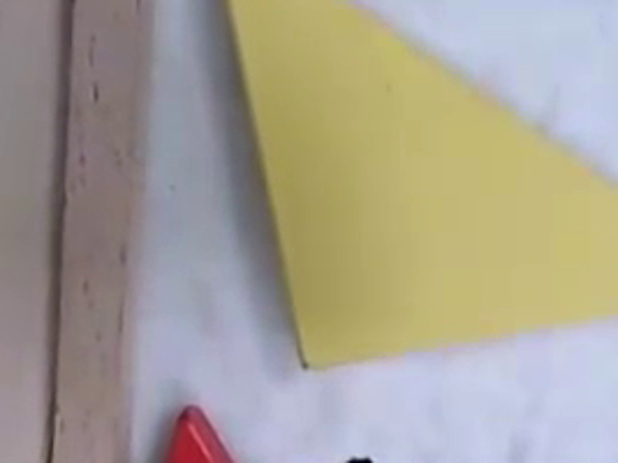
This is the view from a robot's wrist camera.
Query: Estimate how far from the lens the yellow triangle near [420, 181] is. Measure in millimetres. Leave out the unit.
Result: 157
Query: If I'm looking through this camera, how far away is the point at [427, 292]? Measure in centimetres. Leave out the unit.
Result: 15.7
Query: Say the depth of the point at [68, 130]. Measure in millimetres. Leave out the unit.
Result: 170
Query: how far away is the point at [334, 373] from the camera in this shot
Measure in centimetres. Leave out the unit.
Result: 16.8
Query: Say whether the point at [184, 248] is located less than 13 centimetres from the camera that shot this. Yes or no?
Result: No.
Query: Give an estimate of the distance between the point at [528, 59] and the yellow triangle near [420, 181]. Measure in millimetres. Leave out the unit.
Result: 27
